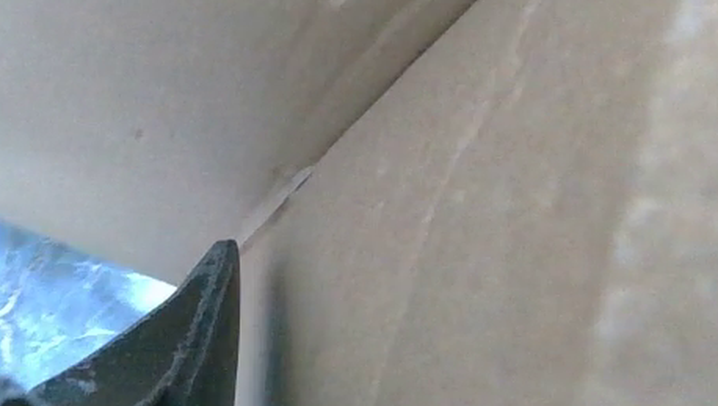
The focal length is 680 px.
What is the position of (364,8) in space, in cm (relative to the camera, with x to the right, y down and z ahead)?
(0.1, -4.0, 13.9)

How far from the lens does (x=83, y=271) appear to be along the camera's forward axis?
0.972 feet

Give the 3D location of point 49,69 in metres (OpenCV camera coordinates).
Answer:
(-0.078, -0.034, 0.162)

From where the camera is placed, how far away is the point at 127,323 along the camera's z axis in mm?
304

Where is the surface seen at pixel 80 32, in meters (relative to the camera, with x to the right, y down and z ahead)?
(-0.065, -0.040, 0.151)

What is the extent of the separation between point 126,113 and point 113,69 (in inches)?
0.59

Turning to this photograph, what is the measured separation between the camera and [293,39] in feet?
0.481

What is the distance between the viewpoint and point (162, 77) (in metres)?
0.159

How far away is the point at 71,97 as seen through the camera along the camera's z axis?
0.555ft

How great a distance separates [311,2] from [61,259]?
20.8 cm

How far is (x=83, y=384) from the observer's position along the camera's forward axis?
73mm

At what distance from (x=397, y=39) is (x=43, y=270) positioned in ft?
0.708

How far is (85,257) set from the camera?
0.975 ft

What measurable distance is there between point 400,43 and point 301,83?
1.03 inches

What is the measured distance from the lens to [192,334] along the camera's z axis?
0.305 feet

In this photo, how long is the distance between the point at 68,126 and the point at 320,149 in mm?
70

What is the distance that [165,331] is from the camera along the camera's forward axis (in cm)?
9.3
